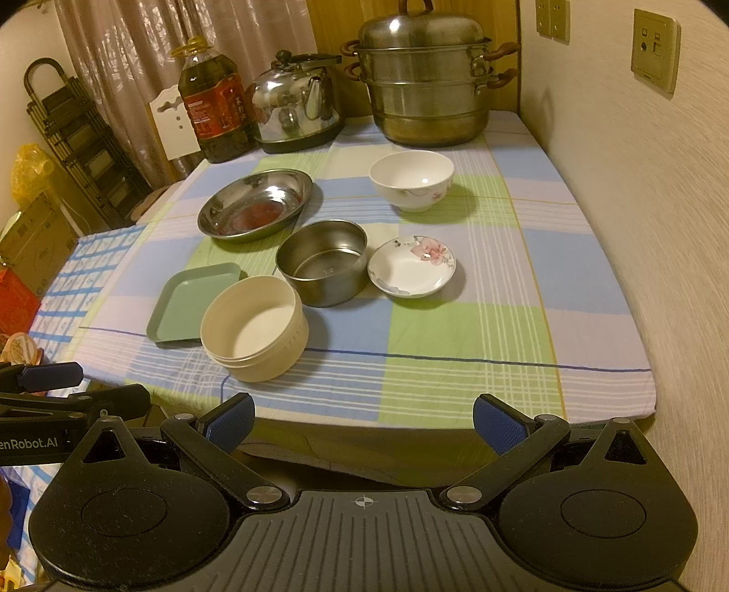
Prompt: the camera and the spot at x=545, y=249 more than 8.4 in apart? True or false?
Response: True.

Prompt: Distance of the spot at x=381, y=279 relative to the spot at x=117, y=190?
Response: ~98.2 in.

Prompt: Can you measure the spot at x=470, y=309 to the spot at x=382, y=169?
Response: ~10.6 in.

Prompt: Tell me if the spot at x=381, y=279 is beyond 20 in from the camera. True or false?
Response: False.

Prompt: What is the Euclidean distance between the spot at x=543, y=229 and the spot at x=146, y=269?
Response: ~26.2 in.

